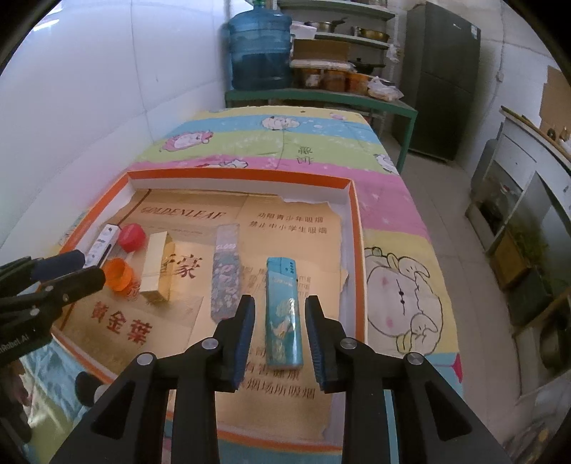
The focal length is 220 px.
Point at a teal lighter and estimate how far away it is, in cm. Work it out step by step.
Pixel: (283, 310)
Edge pixels: (265, 314), (299, 312)
Span in the image = sqrt((299 - 265)**2 + (314 - 312)**2) = 34 px
Physical span ~ 2.2 cm
Depth = focal length * physical span / span in the image = 220 * 2.2 / 34 = 14.2 cm
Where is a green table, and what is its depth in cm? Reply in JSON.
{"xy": [321, 98], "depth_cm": 72.2}
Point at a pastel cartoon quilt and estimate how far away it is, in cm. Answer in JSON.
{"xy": [285, 142], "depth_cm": 35.2}
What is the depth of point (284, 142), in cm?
35.4
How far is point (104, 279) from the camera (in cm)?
12.2
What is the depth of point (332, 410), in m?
0.10
